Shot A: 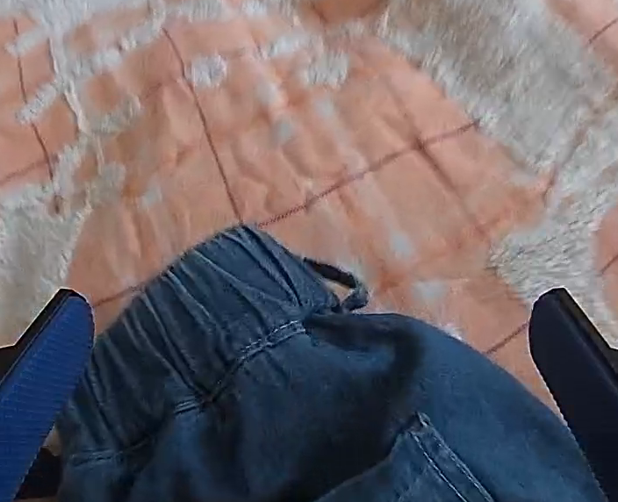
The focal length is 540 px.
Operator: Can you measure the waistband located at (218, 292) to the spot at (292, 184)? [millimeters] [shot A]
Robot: Roughly 72 millimeters
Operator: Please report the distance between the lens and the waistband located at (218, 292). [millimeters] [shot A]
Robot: Roughly 140 millimeters
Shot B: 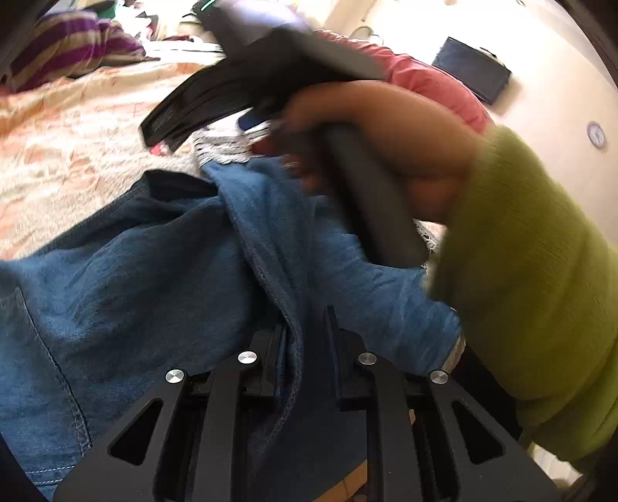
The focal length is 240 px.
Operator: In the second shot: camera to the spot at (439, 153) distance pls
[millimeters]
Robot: Roughly 86 millimeters
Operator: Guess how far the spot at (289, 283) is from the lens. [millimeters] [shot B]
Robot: Roughly 126 millimeters
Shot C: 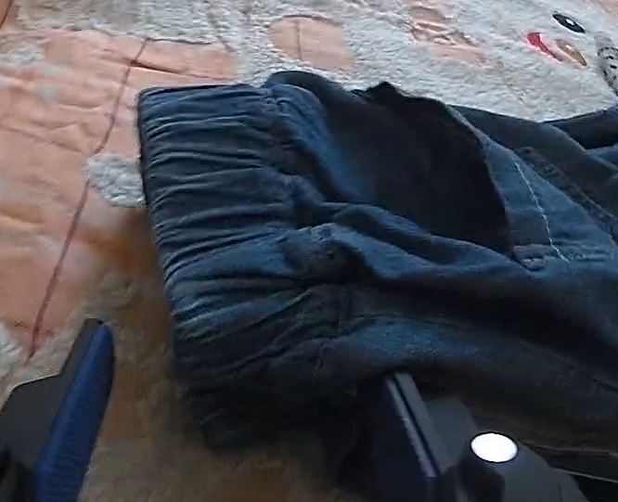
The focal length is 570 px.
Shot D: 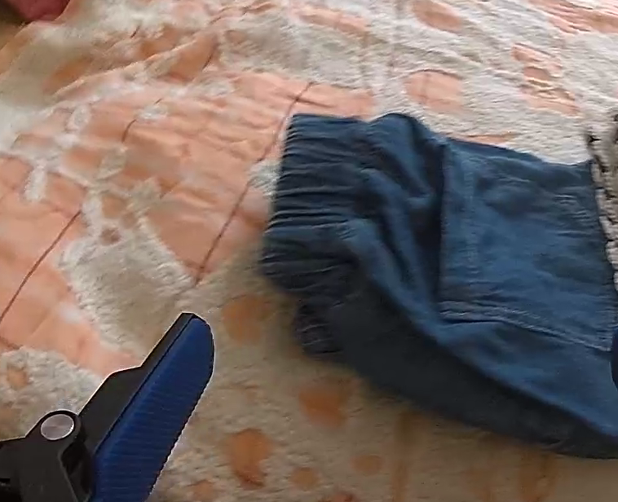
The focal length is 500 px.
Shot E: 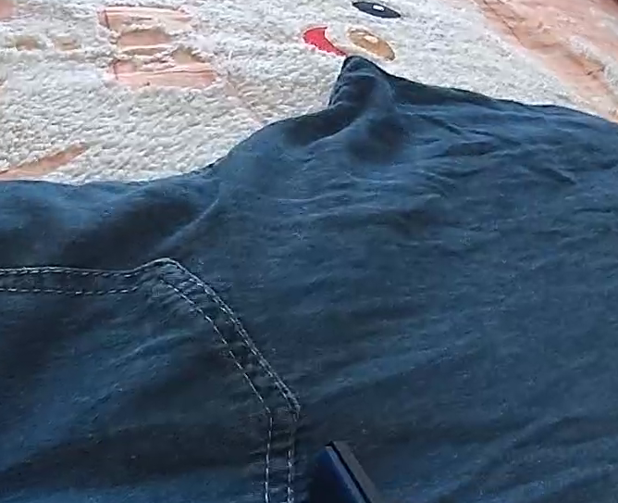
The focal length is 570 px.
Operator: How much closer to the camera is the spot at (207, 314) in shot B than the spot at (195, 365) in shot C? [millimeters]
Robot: 32 millimeters
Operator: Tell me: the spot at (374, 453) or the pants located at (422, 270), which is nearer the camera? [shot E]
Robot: The spot at (374, 453)
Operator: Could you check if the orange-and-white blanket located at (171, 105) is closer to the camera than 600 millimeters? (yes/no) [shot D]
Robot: Yes
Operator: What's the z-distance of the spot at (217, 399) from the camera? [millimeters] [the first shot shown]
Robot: Roughly 128 millimeters
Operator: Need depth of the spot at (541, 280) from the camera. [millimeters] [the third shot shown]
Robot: Roughly 141 millimeters
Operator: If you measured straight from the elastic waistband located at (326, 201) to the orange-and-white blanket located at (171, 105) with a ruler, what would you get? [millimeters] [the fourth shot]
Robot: Roughly 147 millimeters
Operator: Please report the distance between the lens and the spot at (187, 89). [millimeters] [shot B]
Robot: Roughly 92 millimeters
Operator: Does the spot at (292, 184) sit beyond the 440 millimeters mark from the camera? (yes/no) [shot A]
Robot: No
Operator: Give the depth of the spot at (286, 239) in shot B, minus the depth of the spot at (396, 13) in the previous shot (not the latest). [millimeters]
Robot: -254 millimeters
